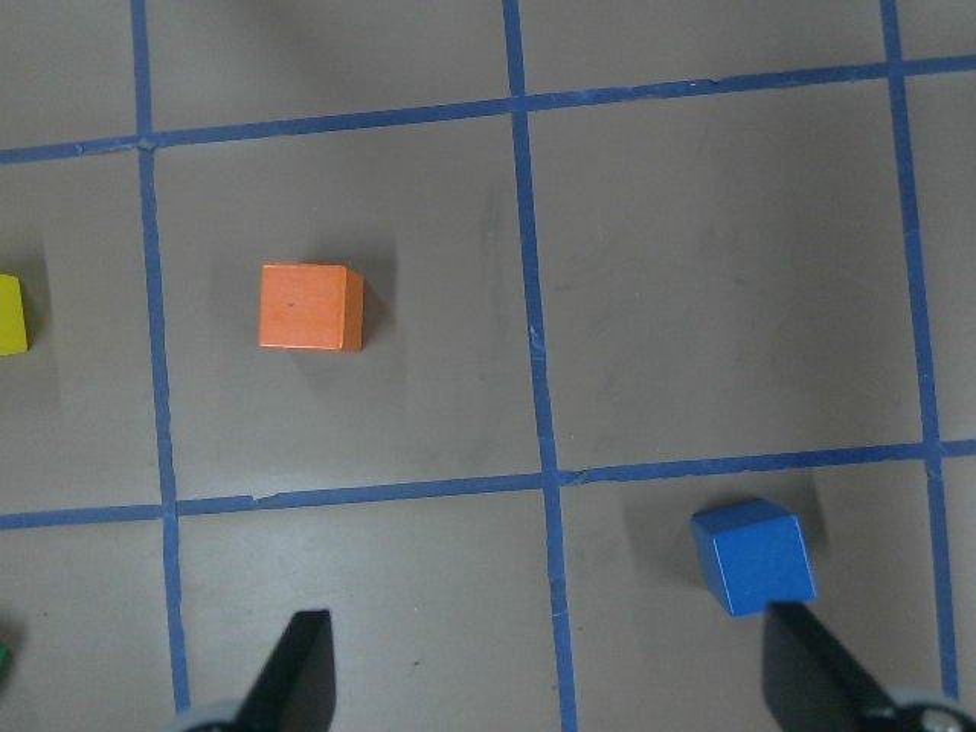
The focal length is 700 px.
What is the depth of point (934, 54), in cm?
43.9
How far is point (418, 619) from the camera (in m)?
0.448
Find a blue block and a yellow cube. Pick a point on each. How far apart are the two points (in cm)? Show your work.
Blue block: at (751, 542), depth ≈ 39.3 cm
Yellow cube: at (11, 304), depth ≈ 44.4 cm
Difference across the image ≈ 46.9 cm
Depth difference = 44.4 − 39.3 = 5.1 cm
Distance = √(difference across the image² + depth difference²) = √(46.9² + 5.1²) = 47.2 cm
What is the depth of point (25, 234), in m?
0.460
